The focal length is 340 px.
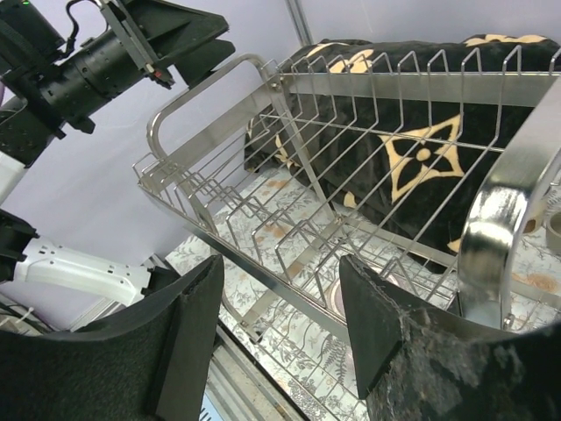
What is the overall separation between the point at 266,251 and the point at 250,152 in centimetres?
34.4

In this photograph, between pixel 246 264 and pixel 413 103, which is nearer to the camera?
pixel 246 264

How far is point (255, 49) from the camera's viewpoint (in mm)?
939

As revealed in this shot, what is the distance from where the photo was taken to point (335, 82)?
415 millimetres

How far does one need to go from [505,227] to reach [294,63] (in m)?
0.72

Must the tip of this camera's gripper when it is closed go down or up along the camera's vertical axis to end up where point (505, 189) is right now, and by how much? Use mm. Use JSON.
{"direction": "up", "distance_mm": 29}

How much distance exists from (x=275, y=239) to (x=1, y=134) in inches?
21.11

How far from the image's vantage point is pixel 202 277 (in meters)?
0.11

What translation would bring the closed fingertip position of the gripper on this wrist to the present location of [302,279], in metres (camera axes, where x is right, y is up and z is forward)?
(0.039, -0.111, 0.536)

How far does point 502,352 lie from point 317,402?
1.748 feet

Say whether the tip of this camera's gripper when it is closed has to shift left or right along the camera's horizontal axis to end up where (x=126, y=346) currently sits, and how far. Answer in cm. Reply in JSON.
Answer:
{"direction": "left", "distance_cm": 2.6}

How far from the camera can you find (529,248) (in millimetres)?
547

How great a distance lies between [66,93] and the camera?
1.207ft

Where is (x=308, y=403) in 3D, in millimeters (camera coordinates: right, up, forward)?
(38, -283, 512)

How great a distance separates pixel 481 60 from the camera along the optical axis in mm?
555

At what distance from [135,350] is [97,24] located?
2.762ft

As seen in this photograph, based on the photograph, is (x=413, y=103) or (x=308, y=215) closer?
(x=413, y=103)

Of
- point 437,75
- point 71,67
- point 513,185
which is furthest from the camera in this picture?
point 71,67

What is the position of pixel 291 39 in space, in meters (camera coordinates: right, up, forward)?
(0.023, 0.512, 0.997)

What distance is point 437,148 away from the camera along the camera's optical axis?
1.798 feet

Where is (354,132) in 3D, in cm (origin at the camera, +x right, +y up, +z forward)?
(12.7, 14.6, 61.4)

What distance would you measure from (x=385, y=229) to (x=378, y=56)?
1.076 feet

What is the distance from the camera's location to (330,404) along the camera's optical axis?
49.8cm

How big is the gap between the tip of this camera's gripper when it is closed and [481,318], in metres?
0.10

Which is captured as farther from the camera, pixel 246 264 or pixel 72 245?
pixel 72 245

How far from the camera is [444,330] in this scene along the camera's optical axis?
66 mm

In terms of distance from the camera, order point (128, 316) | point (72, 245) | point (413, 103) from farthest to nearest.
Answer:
point (72, 245)
point (413, 103)
point (128, 316)
